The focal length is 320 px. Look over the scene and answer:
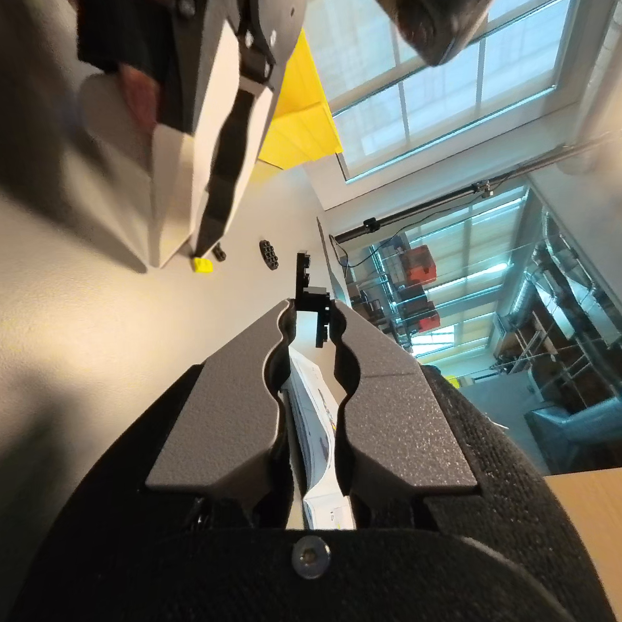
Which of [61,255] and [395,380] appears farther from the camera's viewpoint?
[61,255]

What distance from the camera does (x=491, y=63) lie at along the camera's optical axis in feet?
9.500

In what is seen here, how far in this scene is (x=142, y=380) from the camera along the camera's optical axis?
0.449 feet

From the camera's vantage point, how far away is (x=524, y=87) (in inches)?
122.79

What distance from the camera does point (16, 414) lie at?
9.1 centimetres

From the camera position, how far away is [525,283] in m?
4.842

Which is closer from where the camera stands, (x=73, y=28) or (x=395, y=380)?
(x=395, y=380)

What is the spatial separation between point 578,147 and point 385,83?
2581mm

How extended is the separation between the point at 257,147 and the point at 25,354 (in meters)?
0.159

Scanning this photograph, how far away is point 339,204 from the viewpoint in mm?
3768

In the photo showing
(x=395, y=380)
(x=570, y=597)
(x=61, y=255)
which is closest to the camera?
(x=570, y=597)

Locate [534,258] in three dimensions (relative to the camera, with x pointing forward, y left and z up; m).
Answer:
(4.201, -2.867, 0.652)

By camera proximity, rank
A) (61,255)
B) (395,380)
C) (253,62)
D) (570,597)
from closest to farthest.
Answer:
(570,597)
(395,380)
(61,255)
(253,62)

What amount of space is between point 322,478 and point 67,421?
0.178m

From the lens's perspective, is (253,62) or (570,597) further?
(253,62)

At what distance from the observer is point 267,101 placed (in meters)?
0.189

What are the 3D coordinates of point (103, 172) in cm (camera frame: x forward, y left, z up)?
(16.1, 9.9, 6.5)

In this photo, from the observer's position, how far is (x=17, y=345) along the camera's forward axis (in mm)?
98

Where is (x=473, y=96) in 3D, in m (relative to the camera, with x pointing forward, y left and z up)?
(3.115, -1.493, 1.949)

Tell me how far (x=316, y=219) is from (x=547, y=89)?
3745mm

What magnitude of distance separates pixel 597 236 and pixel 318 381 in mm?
3454

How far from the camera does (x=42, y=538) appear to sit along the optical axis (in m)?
0.085

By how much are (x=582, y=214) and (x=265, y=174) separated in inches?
137.01
